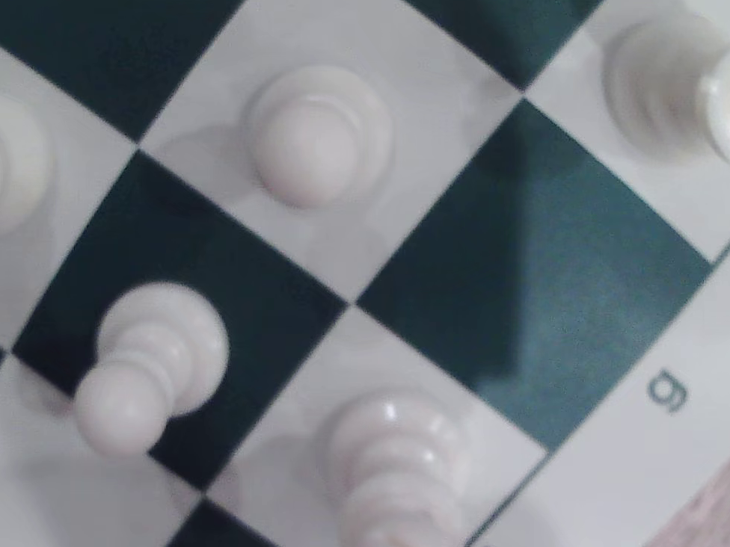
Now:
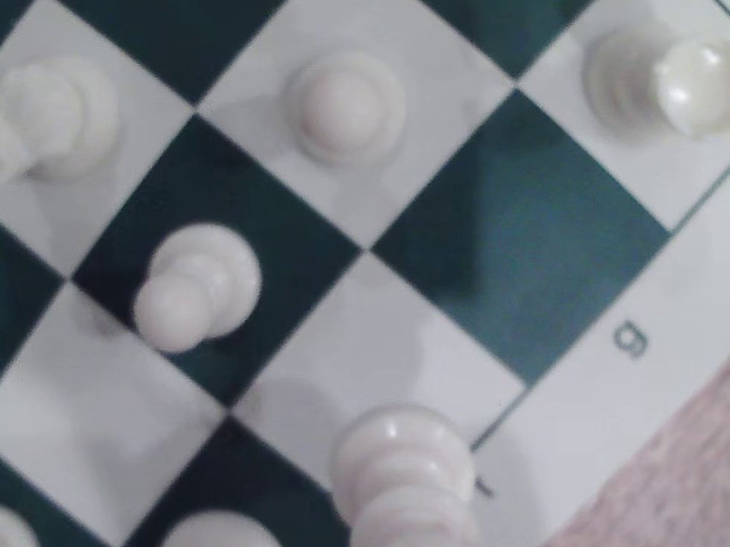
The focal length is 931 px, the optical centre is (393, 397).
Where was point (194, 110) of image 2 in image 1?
[137, 148]
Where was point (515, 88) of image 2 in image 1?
[523, 99]
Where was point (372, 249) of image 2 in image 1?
[358, 303]
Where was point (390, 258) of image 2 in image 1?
[380, 312]
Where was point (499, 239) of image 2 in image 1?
[510, 283]
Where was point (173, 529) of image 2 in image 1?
out of view
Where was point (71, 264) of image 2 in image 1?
[10, 335]
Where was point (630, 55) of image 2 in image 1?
[662, 57]
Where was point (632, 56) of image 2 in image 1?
[665, 58]
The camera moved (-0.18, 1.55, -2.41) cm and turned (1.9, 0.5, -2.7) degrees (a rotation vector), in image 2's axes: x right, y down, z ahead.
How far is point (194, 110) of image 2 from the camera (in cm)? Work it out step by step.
Same point in image 1: (137, 148)
Lens distortion: too large to triangulate
Estimated depth ≈ 14.5 cm
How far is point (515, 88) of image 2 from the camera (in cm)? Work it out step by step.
Same point in image 1: (523, 99)
Lens distortion: too large to triangulate
Estimated depth ≈ 14.4 cm
